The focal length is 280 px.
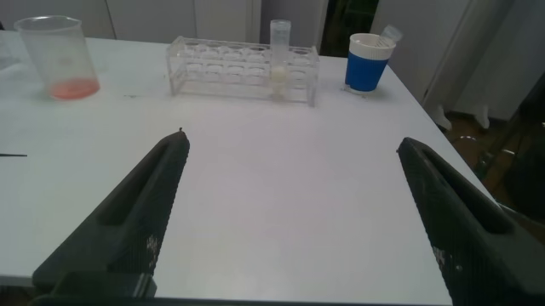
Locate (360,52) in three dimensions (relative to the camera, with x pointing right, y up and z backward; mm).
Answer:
(150, 173, -458)

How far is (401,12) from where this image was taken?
1346mm

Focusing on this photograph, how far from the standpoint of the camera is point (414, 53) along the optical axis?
1.440 m

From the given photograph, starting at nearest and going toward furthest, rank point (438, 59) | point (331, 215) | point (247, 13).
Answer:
1. point (331, 215)
2. point (247, 13)
3. point (438, 59)

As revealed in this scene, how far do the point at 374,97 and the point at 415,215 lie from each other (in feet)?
0.889

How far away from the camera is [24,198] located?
10.89 inches

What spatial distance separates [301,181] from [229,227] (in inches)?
3.98

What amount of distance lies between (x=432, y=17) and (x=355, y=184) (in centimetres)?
140.2

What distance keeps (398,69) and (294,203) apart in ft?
4.878

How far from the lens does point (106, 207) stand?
0.253ft

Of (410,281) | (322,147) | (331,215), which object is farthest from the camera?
(322,147)

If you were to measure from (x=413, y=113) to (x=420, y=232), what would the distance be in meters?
0.258

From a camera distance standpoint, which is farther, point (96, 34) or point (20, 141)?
point (96, 34)

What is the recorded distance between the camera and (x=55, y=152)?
1.090ft

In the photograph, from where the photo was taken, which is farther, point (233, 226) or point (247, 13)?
point (247, 13)

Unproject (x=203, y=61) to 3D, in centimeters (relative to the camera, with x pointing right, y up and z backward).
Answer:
(-10.7, 15.0, -43.9)

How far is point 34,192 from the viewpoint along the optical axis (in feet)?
0.928

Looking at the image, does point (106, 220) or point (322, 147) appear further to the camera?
point (322, 147)

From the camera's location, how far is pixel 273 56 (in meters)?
0.429

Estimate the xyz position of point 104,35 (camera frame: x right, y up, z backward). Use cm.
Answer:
(-80.0, 58.2, -131.8)

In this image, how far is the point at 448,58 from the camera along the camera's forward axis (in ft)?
4.623

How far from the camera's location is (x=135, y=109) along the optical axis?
1.373 ft

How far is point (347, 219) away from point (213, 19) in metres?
1.140
